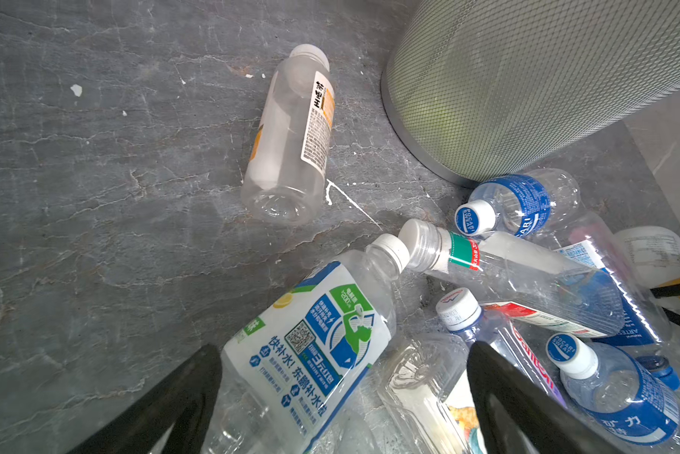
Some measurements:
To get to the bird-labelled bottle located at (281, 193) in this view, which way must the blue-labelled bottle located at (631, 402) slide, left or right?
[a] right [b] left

b

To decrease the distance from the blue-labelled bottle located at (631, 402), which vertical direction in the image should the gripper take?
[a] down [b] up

a

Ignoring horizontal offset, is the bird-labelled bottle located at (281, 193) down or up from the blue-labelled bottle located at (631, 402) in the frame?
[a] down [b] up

b

